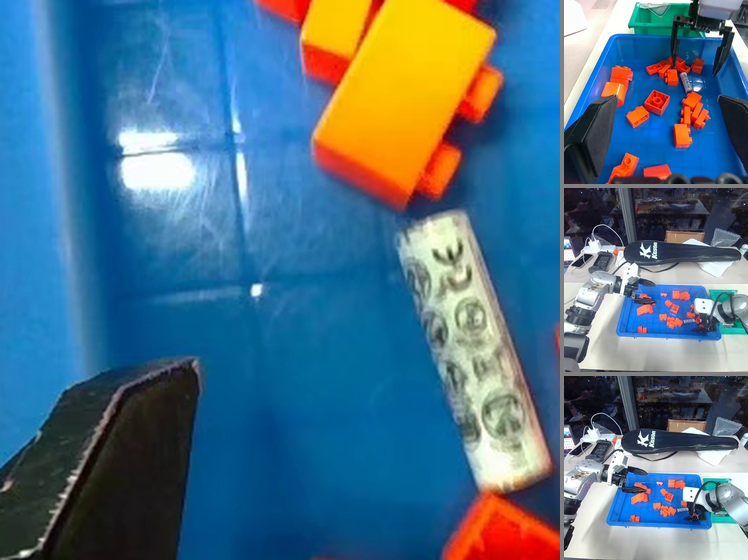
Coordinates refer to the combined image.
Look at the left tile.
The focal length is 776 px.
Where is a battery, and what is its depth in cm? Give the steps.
Pixel: (473, 351)
Endpoints: (427, 218), (519, 488)
Size in the image = √((519 - 427)² + (488 - 218)²) = 285 px
True size ≈ 4.8 cm
Depth = focal length · true size / size in the image = 776 · 4.8 / 285 = 13.1 cm
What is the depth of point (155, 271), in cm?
13.5
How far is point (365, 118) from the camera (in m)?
0.125
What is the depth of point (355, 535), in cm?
13.6
